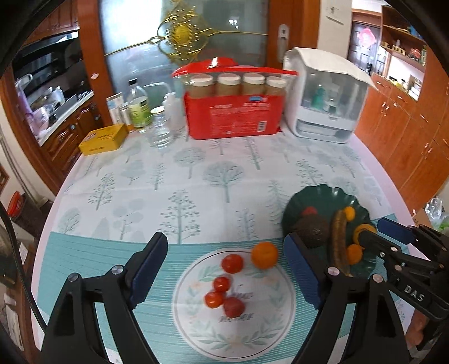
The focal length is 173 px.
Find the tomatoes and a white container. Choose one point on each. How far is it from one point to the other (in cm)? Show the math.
Tomatoes: at (232, 264), depth: about 25.1 cm
White container: at (325, 98), depth: about 40.4 cm
Gap across the image: about 49.2 cm
Depth gap = 40.4 - 25.1 = 15.3 cm
Straight-line distance = sqrt(gap across the image^2 + depth gap^2) = sqrt(49.2^2 + 15.3^2) = 51.5 cm
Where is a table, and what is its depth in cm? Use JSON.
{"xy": [196, 179], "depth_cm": 39.7}
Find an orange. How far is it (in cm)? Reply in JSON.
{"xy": [264, 255], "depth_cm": 25.0}
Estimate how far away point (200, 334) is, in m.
0.19
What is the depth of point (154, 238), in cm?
10.1
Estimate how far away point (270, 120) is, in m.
0.47
